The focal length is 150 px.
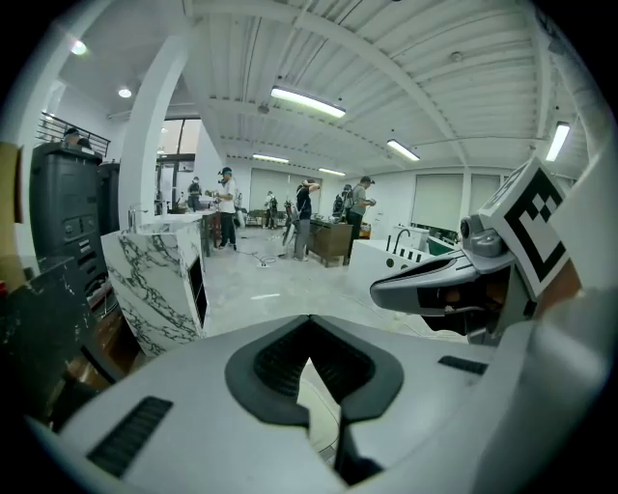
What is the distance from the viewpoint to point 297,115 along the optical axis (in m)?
2.37

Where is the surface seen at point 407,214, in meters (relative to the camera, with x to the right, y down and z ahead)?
(3.329, -1.021, 4.252)

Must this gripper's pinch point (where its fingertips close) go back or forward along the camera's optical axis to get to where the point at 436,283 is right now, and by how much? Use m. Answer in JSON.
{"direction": "back", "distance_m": 0.023}

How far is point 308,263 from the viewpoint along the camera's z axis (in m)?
2.59

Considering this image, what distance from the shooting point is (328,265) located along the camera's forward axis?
8.368 feet

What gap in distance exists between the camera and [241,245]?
10.341 ft

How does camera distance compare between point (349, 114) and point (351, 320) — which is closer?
point (351, 320)

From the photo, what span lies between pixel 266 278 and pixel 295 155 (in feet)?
13.97

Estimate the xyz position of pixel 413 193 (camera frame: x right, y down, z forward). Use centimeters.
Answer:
(344.1, -168.7, 399.5)

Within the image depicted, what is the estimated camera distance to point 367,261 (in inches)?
74.45

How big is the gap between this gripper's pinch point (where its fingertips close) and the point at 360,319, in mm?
1441

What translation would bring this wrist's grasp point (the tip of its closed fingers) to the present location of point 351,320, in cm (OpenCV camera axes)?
(41.4, 66.4, 115.9)

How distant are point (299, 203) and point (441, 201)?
4.26 meters

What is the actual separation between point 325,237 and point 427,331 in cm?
188.5

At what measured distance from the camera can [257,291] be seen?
1574mm

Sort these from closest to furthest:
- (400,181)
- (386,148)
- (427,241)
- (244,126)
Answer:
(244,126) < (386,148) < (427,241) < (400,181)

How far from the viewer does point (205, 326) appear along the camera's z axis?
0.83m

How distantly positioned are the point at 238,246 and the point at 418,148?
196.23 inches

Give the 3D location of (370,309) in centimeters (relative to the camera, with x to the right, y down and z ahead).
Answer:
(68.5, 69.8, 145.3)

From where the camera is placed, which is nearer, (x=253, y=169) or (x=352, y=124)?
(x=352, y=124)

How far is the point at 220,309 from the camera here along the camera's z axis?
1192 millimetres

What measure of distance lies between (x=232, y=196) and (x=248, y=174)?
2676 millimetres

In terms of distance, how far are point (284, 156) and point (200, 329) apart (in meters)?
4.95

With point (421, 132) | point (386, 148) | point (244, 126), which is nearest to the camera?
point (421, 132)

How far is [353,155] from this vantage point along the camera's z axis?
4143 mm

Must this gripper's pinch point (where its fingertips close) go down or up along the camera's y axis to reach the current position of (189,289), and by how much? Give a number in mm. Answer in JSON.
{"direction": "down", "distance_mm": 190}
